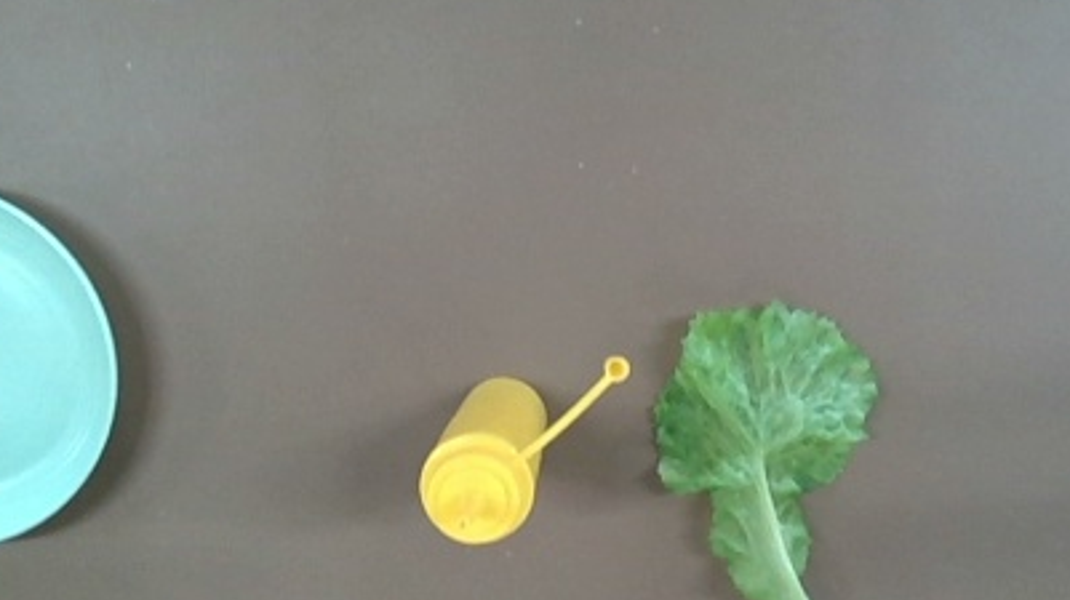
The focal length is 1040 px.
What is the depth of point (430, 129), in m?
0.546
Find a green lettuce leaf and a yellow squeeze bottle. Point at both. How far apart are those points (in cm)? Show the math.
Green lettuce leaf: at (767, 398), depth ≈ 54.7 cm
Yellow squeeze bottle: at (484, 465), depth ≈ 41.8 cm
Gap in the image plane ≈ 14.1 cm
Depth gap = 54.7 − 41.8 = 12.9 cm
Distance = √(gap in the image plane² + depth gap²) = √(14.1² + 12.9²) = 19.1 cm
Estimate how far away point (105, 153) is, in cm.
55.0
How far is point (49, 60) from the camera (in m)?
0.543
